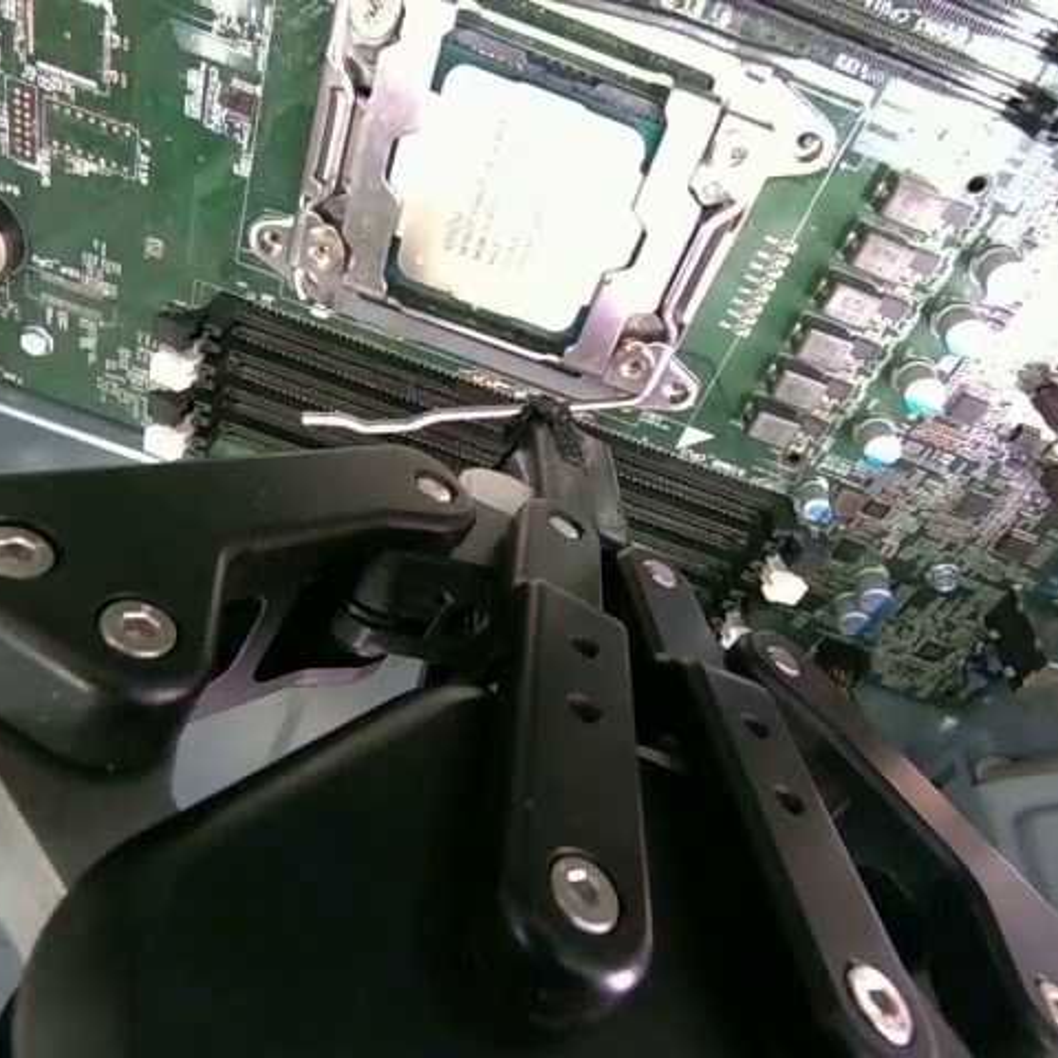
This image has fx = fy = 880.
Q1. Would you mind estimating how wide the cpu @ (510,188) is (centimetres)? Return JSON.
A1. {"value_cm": 4.7}

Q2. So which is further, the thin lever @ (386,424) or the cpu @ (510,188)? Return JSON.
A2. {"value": "thin lever"}

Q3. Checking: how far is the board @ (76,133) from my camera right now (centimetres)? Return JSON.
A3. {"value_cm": 18.1}

